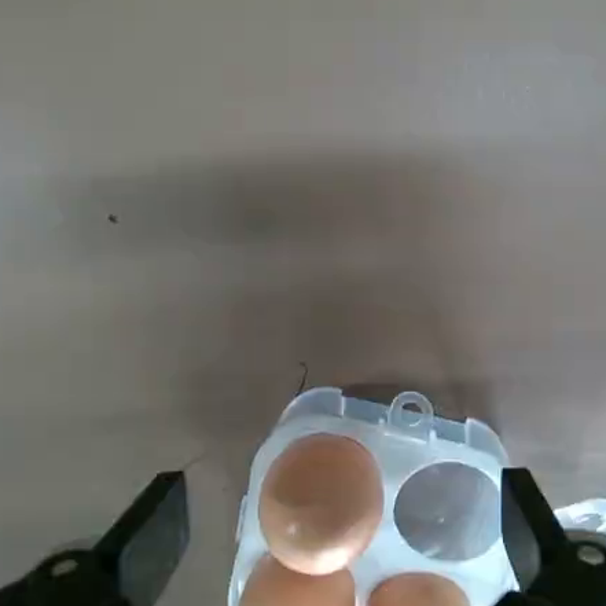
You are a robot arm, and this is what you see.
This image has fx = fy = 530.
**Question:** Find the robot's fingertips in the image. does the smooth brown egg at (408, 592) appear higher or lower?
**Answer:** Lower.

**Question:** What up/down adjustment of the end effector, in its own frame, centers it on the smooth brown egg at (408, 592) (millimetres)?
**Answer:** 62 millimetres down.

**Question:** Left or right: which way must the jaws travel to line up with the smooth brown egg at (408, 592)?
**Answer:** Right.

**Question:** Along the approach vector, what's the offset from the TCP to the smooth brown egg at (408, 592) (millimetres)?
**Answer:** Around 31 millimetres.

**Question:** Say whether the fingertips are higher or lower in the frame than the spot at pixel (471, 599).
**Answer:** Higher.

